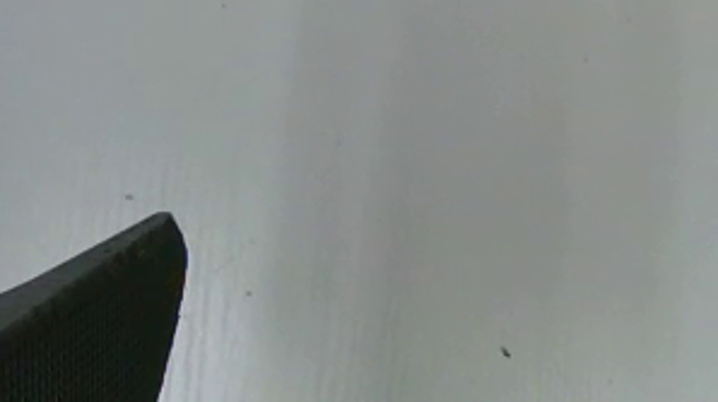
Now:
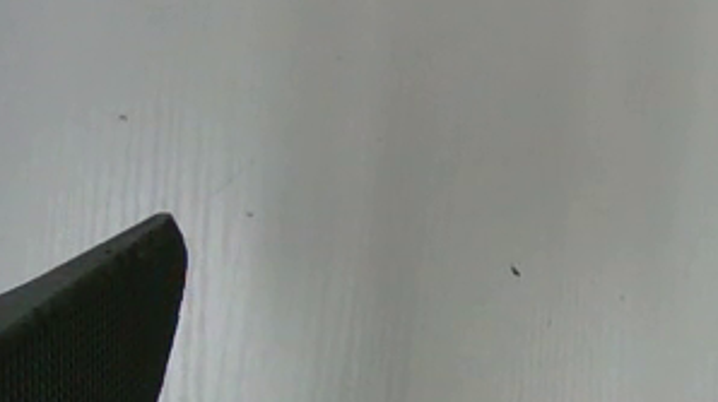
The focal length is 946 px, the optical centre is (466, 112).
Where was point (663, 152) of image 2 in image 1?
[650, 236]
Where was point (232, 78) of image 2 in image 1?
[235, 159]
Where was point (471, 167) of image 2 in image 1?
[463, 249]
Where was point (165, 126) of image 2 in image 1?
[168, 205]
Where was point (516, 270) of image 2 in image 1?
[507, 352]
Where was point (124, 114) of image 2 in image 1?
[129, 193]
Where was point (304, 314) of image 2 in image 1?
[299, 391]
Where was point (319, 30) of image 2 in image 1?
[319, 114]
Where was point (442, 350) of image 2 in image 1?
out of view
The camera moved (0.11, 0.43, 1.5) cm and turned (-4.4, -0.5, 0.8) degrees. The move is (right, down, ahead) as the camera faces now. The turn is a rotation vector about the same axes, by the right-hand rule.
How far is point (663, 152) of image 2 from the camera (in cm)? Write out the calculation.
In image 1: (650, 236)
Lens distortion: small
With the camera's turn undone = (650, 236) rotated by (4.4, 0.5, -0.8) degrees = (658, 160)
Shift in y = 160 - 152 = 8 px, too small to triangulate
Depth: about 38.9 cm
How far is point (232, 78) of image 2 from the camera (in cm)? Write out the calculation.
In image 1: (235, 159)
Lens distortion: small
With the camera's turn undone = (235, 159) rotated by (4.4, 0.5, -0.8) degrees = (244, 89)
Shift in x = 244 - 232 = 12 px
Pixels from centre = 244 - 466 = -222 px
Depth = (focal length * move right - pixels from centre * move ahead) / shift = (946 * 0.11 - (-222) * 1.5) / 12 = (104.06 - (-333)) / 12 = 437.06 / 12 = 36.4 cm
